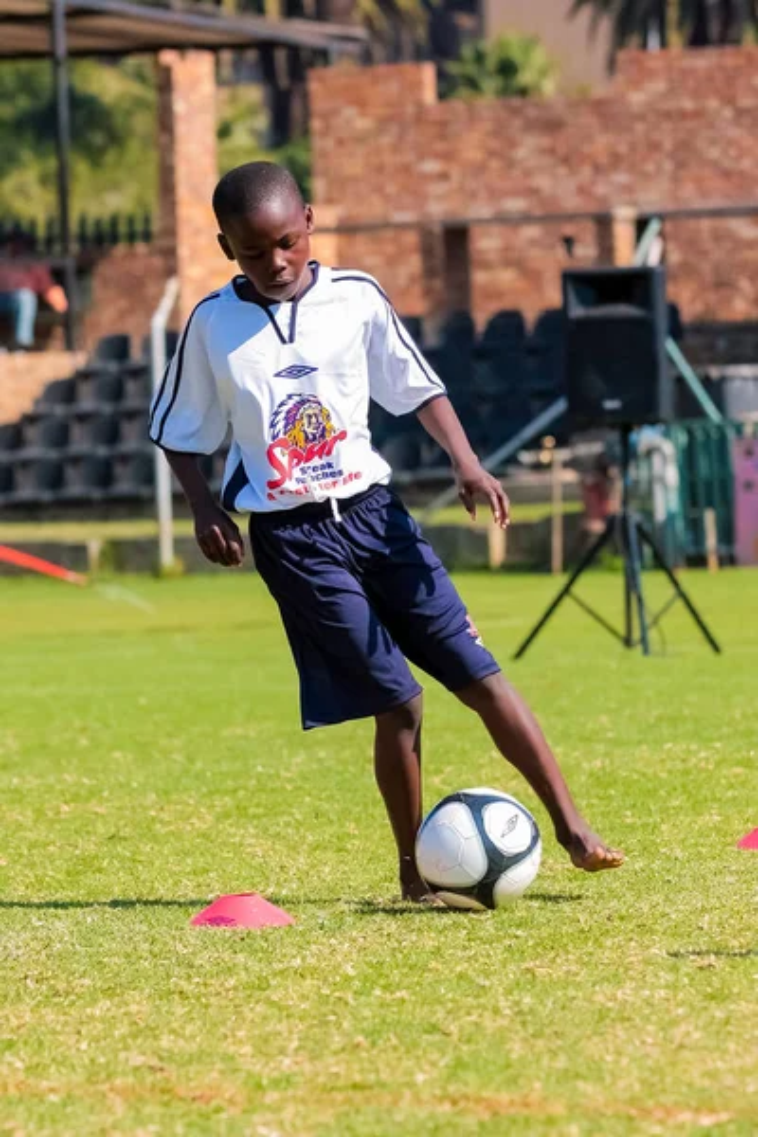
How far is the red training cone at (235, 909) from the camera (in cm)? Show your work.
Edges: (190, 919), (293, 920)
Actual size ≈ 26.7 cm
Apparent size = sqrt((293 - 190)^2 + (920 - 919)^2) = 103 px
Focal length ≈ 2750 px
Depth = focal length * actual size / apparent size = 2750 * 26.7 / 103 = 712.9 cm
